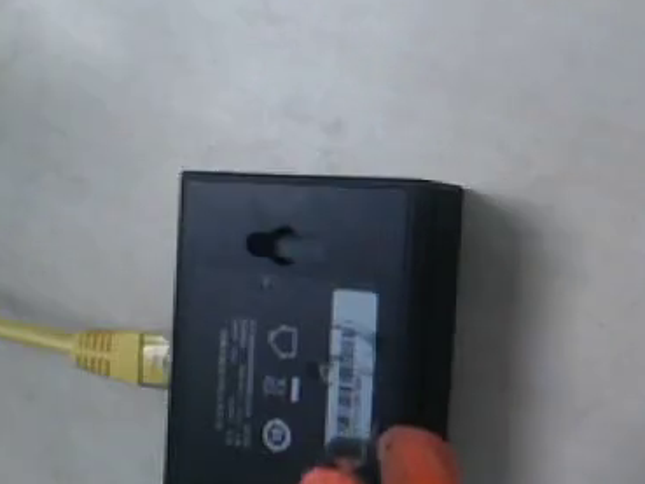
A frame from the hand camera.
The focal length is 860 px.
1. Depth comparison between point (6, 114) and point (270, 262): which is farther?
Point (6, 114) lies farther out.
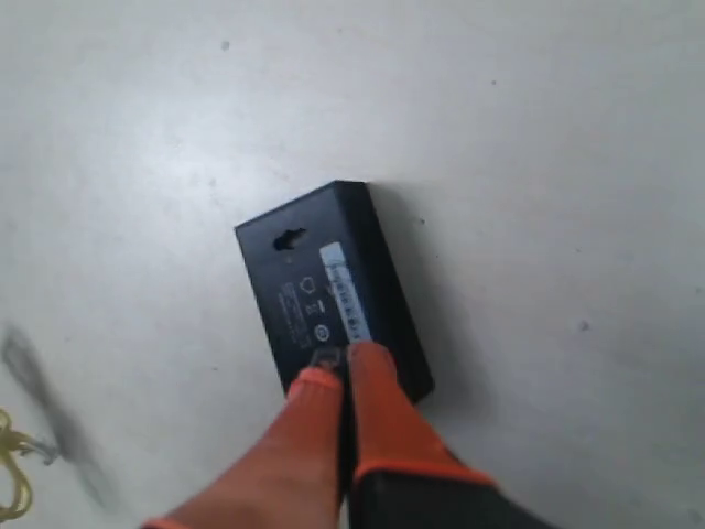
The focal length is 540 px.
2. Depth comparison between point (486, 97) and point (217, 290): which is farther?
Point (217, 290) lies farther out.
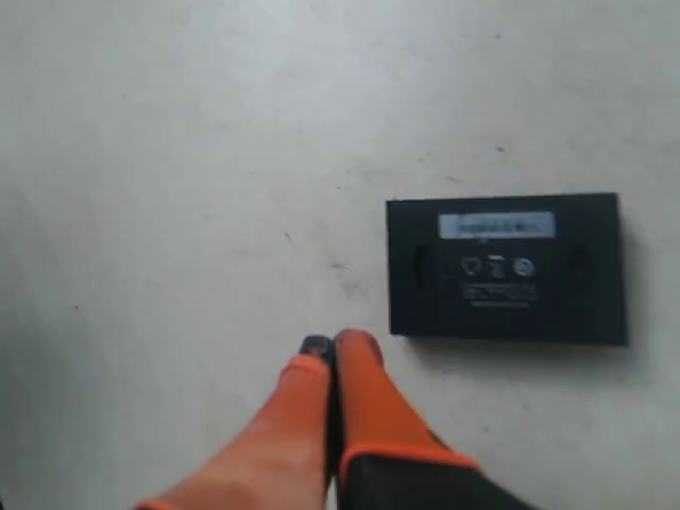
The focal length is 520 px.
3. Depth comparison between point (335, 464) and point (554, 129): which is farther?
Point (554, 129) lies farther out.
